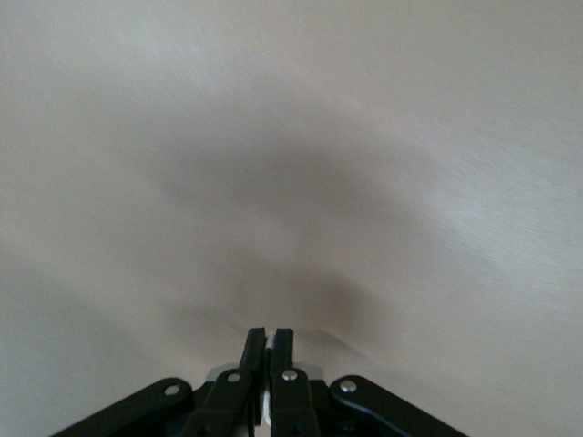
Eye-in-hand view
Depth to point (384, 179), please.
Options: 15.8 cm | 24.3 cm | 37.4 cm | 10.3 cm
15.8 cm
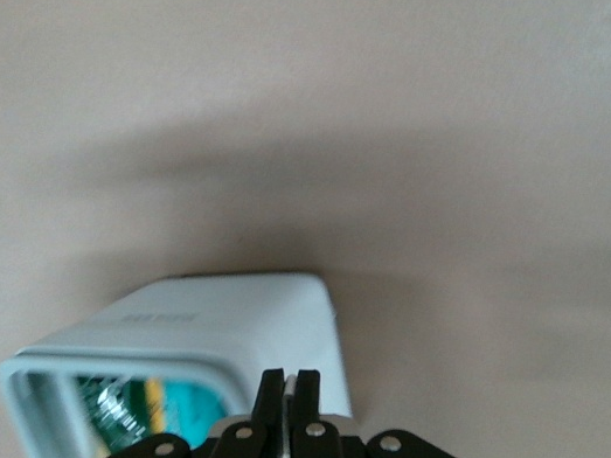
Depth to point (14, 33), please.
Options: 32.4 cm | 17.8 cm
32.4 cm
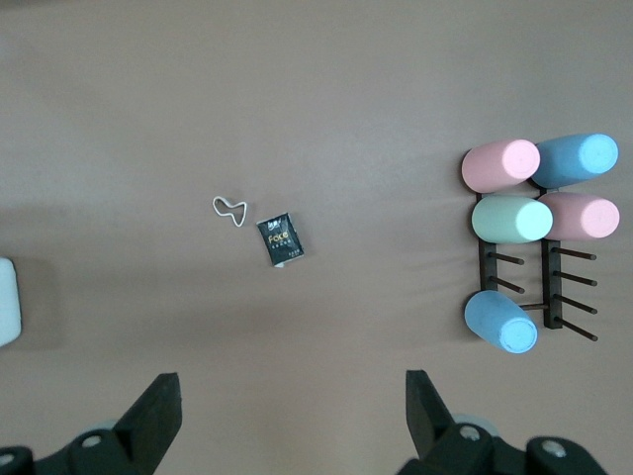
Depth to point (393, 242), please.
Options: 63.6 cm | 146.7 cm | 96.6 cm | 222.9 cm
63.6 cm
